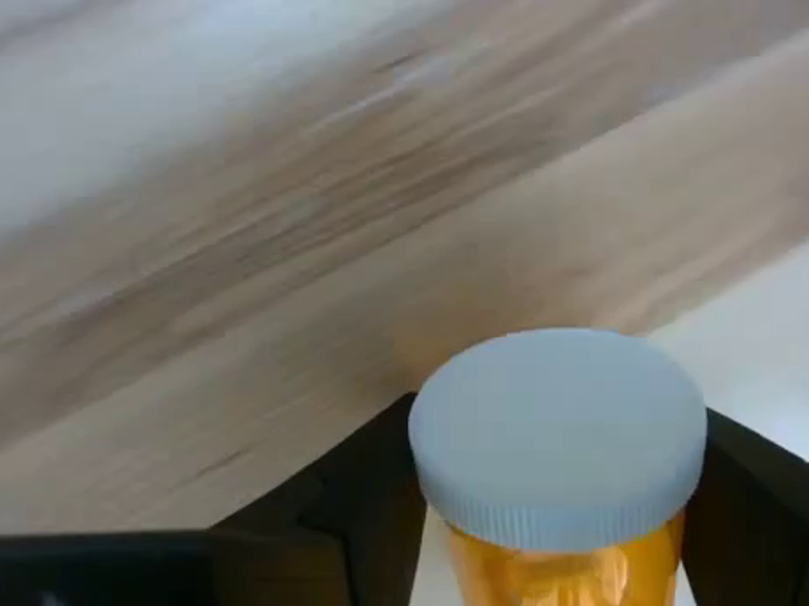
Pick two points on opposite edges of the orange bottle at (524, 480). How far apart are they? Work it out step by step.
True size ≈ 3.8 cm
Edges: (421, 480), (699, 480)
Size in the image = 699 − 421 = 278 px
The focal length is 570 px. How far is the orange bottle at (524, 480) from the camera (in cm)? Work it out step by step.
Distance from the camera = focal length × true size / size in the image = 570 × 3.8 / 278 = 7.8 cm
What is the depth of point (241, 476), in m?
0.110
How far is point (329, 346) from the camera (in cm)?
10.6
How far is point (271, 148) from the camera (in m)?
0.093
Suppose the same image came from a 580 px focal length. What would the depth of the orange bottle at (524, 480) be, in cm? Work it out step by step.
Distance from the camera = focal length × true size / size in the image = 580 × 3.8 / 278 = 7.9 cm
